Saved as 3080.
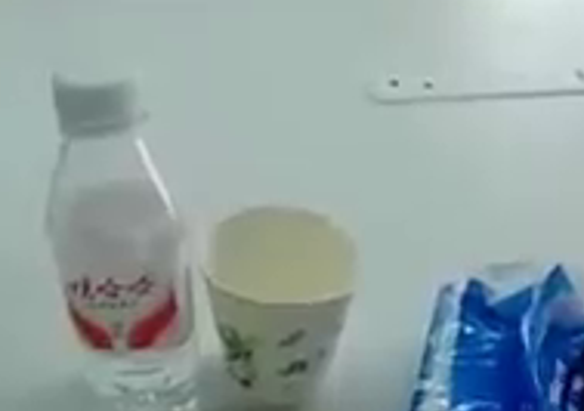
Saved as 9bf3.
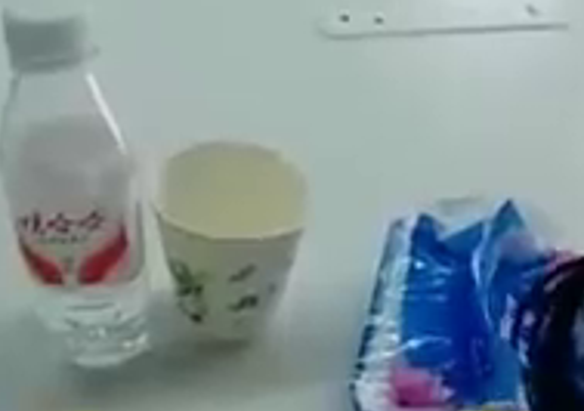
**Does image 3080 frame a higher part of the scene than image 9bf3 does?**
yes

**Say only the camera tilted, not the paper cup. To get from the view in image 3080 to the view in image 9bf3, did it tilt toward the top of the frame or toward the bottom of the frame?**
toward the bottom of the frame

